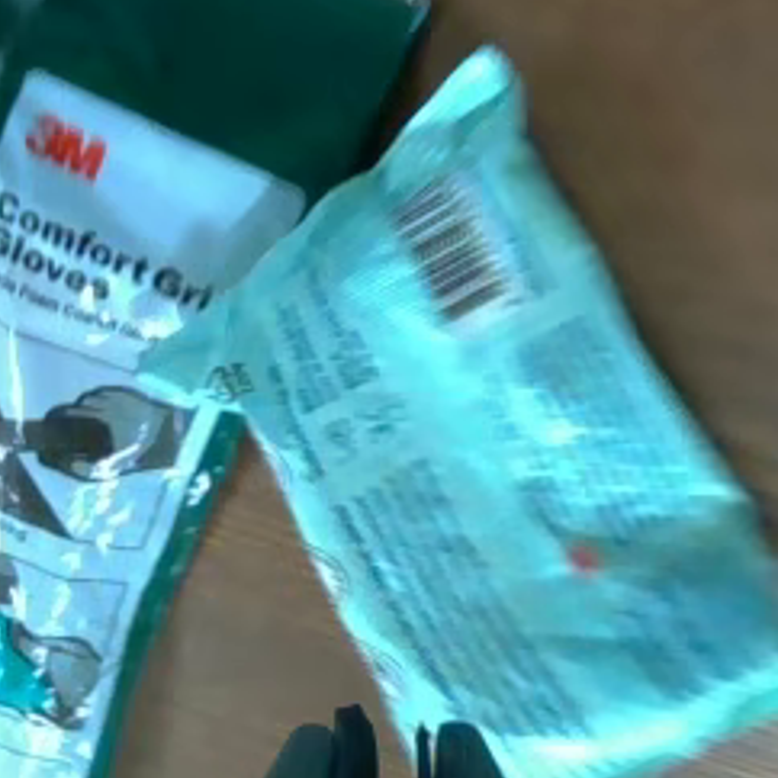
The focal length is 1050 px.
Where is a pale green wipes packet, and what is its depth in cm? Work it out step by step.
Position in the image: (519, 503)
Opposite edges: (322, 208), (635, 776)
Size in pixels = √((635 - 322)² + (776 - 208)²) = 649 px
Real size ≈ 10.8 cm
Depth = focal length × real size / size in pixels = 1050 × 10.8 / 649 = 17.5 cm
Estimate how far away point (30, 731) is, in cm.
23.8
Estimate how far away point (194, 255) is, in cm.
20.3
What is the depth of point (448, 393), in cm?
17.0
